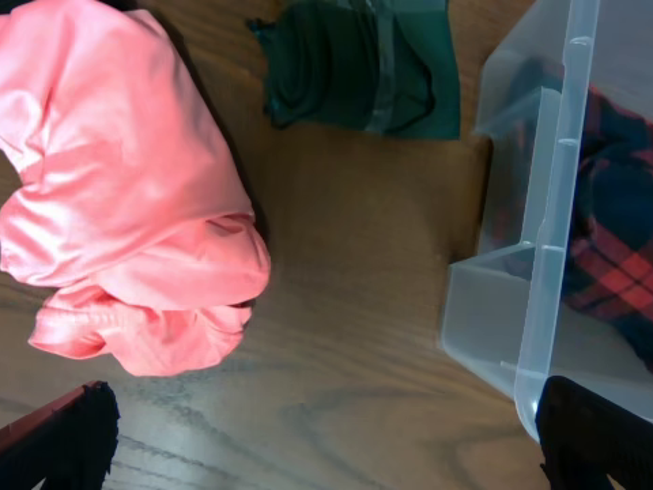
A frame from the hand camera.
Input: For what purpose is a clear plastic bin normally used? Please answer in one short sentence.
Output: It is normally used for storing and organising items.
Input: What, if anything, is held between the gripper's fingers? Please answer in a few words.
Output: Nothing.
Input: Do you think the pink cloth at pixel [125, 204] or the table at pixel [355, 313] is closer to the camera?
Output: the pink cloth
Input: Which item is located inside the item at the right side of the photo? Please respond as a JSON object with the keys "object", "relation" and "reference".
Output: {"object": "plaid fabric", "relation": "in", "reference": "clear plastic bin"}
